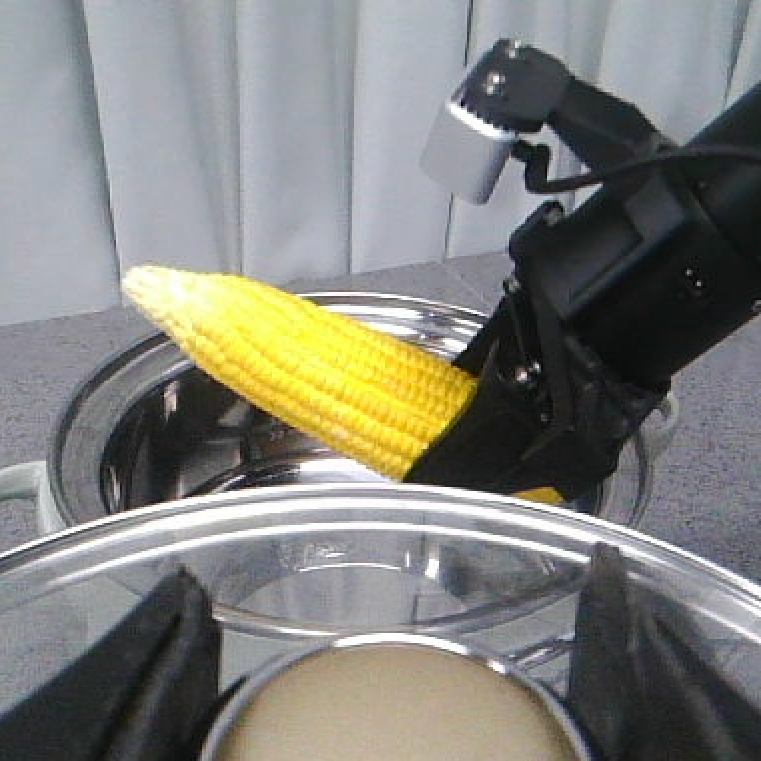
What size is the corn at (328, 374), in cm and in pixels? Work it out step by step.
Physical span ≈ 14.1 cm
Edges: (127, 274), (443, 432)
Span in pixels = √((443 - 127)² + (432 - 274)²) = 353 px
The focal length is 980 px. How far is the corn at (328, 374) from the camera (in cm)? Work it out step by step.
Depth = focal length · physical span / span in pixels = 980 · 14.1 / 353 = 39.1 cm
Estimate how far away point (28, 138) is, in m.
0.660
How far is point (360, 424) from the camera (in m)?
0.356
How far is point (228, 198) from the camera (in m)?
0.753
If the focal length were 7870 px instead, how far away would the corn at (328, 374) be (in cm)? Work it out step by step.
Depth = focal length · physical span / span in pixels = 7870 · 14.1 / 353 = 314.4 cm
